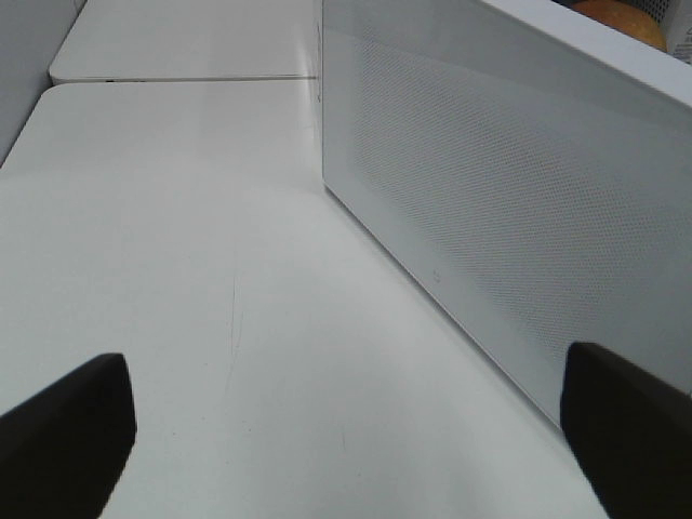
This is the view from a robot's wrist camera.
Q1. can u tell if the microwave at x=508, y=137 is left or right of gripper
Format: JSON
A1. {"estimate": "right"}

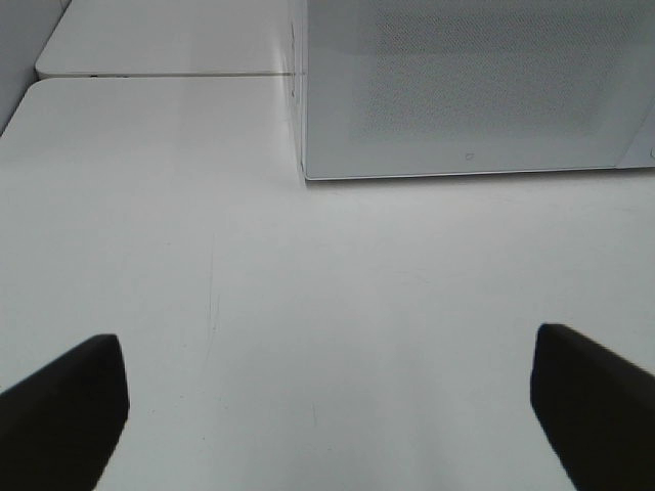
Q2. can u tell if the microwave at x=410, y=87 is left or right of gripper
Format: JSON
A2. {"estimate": "right"}

